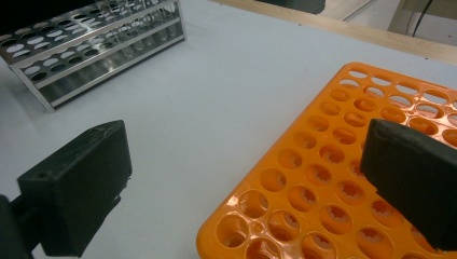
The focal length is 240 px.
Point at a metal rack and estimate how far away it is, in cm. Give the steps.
Location: (100, 52)
Edge pixels: (18, 76), (181, 15)
Size in the image = sqrt((181 - 18)^2 + (76 - 15)^2) = 174 px
Real size ≈ 23.9 cm
Distance from the camera = focal length * real size / size in the image = 240 * 23.9 / 174 = 33.0 cm
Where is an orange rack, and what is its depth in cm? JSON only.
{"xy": [303, 209], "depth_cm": 14.8}
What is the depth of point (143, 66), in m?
0.369
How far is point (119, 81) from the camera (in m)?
0.347
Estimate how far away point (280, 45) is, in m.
0.381
